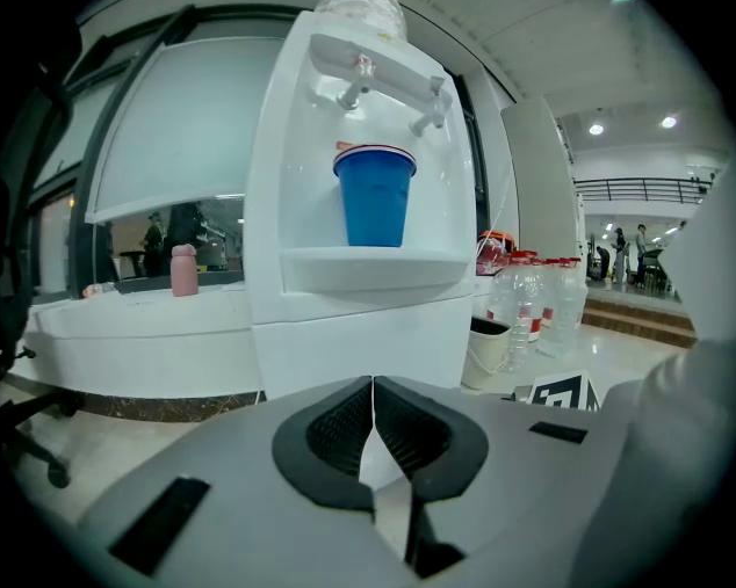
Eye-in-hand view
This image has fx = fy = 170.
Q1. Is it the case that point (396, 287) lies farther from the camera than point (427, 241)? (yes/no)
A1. no

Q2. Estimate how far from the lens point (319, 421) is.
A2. 2.4 inches

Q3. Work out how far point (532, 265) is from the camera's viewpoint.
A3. 23.5 inches

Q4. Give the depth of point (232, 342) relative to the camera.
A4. 15.1 inches

